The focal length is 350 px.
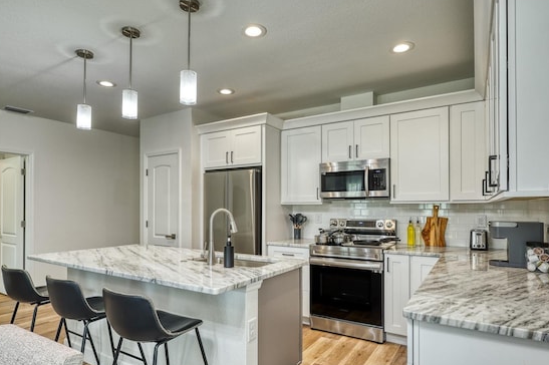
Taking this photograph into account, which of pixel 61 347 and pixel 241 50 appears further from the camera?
pixel 241 50

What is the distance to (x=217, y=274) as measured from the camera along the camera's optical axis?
6.47ft

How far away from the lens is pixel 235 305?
1.97 m

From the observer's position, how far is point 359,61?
10.0 feet

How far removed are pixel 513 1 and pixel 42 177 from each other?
548 centimetres

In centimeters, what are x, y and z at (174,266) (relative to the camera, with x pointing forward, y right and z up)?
(224, -65, -54)

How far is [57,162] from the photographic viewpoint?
16.5 feet

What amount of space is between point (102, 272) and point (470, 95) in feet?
10.8

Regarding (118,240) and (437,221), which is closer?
(437,221)

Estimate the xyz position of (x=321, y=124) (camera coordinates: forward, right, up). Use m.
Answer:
(3.96, 0.52, 0.64)

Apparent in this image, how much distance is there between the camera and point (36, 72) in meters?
3.20

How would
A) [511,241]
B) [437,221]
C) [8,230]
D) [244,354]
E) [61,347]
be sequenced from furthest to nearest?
[8,230] → [437,221] → [511,241] → [244,354] → [61,347]

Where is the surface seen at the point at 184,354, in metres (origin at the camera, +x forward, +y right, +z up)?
(2.19, -0.58, -1.09)

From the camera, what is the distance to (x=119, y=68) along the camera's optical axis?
3138mm

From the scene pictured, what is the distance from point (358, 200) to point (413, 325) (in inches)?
104

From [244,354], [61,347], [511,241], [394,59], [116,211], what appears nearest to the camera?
[61,347]

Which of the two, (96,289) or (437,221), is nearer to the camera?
(96,289)

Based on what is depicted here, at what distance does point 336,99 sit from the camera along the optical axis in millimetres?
4135

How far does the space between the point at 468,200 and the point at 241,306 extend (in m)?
2.38

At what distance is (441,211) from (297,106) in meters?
2.04

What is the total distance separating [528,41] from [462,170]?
7.33 ft

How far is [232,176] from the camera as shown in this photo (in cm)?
406

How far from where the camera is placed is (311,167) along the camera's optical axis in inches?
158
